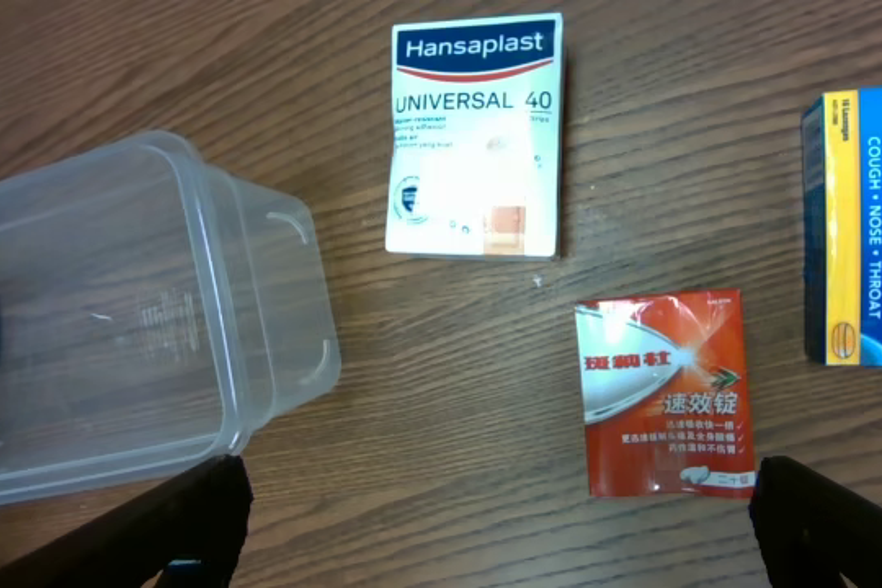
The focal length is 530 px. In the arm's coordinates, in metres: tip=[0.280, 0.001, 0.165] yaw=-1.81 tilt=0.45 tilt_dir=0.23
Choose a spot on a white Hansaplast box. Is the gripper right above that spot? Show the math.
White Hansaplast box: at (477, 67)
Where the gripper would land: (570, 352)
Offset right in the picture ~ -0.039 m
Offset up in the picture ~ 0.130 m
Picture right, in the arm's axes = (cos(yaw), sin(yaw)) = (cos(-1.81), sin(-1.81)) = (-0.237, -0.972)
Picture up, in the arm's axes = (-sin(yaw), cos(yaw)) = (0.972, -0.237)
Move = offset right * picture right + offset up * picture up = -0.039 * (-0.237, -0.972) + 0.130 * (0.972, -0.237) = (0.136, 0.007) m
Goal = tip + move = (0.280, 0.001) + (0.136, 0.007) = (0.416, 0.008) m
Distance to move = sqrt(0.136**2 + 0.007**2) = 0.136 m
Lined up (within 0.02 m)? 0.136 >= 0.02, so no
